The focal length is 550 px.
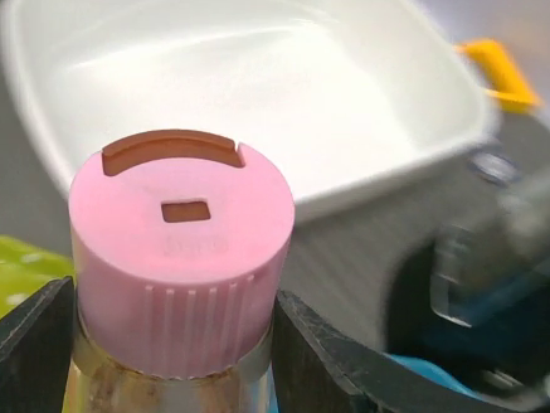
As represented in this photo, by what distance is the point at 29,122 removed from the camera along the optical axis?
0.347 m

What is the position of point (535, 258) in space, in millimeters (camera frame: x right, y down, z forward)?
(139, 29, 320)

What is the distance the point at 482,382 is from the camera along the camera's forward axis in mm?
399

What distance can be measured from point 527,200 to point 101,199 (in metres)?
0.299

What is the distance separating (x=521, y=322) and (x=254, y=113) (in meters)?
0.278

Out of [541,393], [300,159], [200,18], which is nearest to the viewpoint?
[541,393]

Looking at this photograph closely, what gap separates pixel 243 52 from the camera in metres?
0.555

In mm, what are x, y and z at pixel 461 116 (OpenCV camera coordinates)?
(151, -74, 486)

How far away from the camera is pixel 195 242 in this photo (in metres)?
0.104

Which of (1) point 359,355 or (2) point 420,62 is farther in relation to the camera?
(2) point 420,62

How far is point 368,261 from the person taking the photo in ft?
1.484

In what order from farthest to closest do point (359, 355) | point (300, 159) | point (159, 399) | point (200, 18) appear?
point (200, 18) > point (300, 159) > point (159, 399) > point (359, 355)

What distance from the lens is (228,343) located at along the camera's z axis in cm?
11.4

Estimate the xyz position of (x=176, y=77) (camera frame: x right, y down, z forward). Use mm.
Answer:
(-94, -122, 513)

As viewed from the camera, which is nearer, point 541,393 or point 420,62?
point 541,393

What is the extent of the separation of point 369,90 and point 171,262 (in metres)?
0.488

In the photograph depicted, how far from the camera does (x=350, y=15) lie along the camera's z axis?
1.875ft

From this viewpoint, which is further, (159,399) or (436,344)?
(436,344)

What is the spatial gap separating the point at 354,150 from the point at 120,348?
1.393ft

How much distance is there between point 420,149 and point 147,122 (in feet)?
0.809

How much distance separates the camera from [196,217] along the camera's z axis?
0.109m

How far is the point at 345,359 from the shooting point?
3.70 inches

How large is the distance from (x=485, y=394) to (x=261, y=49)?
1.208 ft
